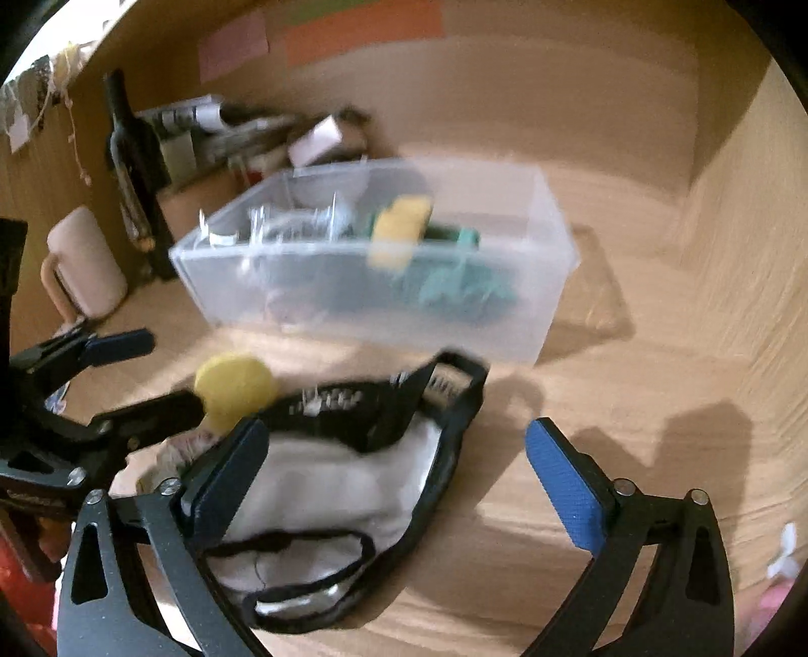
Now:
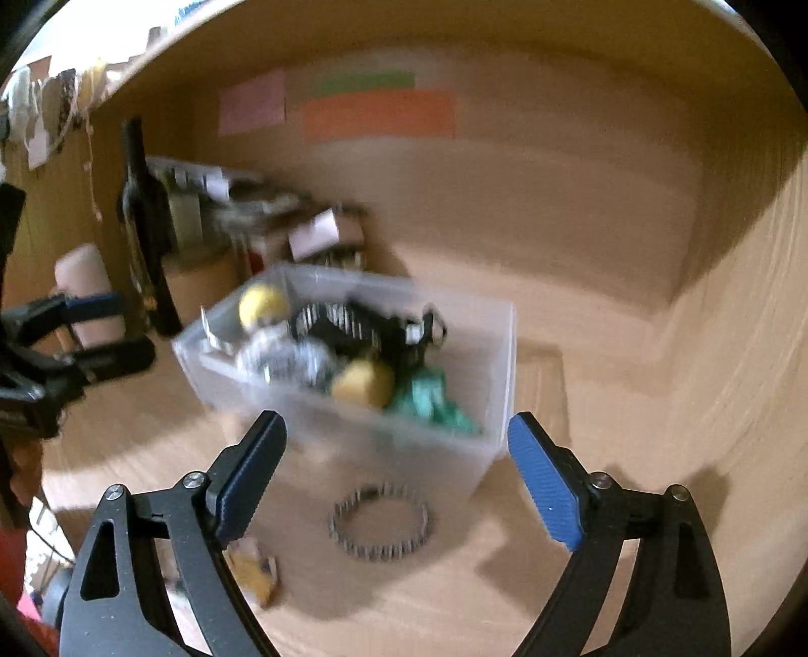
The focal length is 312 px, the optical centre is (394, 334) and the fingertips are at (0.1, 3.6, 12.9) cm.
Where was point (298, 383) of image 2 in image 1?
[316, 241]
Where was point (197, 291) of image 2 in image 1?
[194, 208]
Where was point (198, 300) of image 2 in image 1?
[196, 212]
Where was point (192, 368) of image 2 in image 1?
[192, 271]
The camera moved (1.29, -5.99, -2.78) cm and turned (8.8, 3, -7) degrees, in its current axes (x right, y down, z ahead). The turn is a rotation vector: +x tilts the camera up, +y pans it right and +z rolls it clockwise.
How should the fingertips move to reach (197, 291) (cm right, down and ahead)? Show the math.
In image 1: (194, 208)
Lens distortion: too large to triangulate
Depth by eye ≈ 27.5 cm
Right of the camera ≈ -20.4 cm
Down from the camera ≈ -4.4 cm
Offset = (right, down, depth) − fingertips = (-20.4, -4.4, 27.5) − (0.1, 3.6, 12.9) = (-20.5, -8.0, 14.6) cm
If I closed now, would that point be between the fingertips? no
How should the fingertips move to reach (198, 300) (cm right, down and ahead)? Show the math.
In image 1: (196, 212)
Lens distortion: too large to triangulate
Depth by eye ≈ 28.1 cm
Right of the camera ≈ -20.7 cm
Down from the camera ≈ -3.6 cm
Offset = (right, down, depth) − fingertips = (-20.7, -3.6, 28.1) − (0.1, 3.6, 12.9) = (-20.8, -7.2, 15.2) cm
If I closed now, would that point be between the fingertips? no
